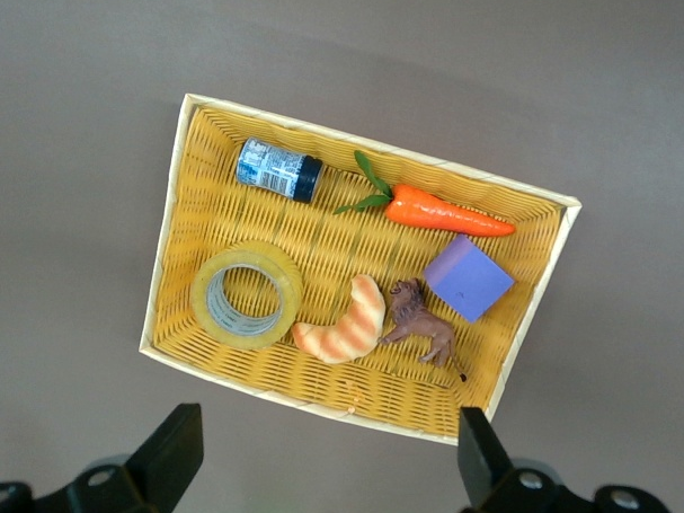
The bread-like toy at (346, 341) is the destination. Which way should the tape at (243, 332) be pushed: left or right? Right.
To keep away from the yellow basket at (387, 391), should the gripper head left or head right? Left.
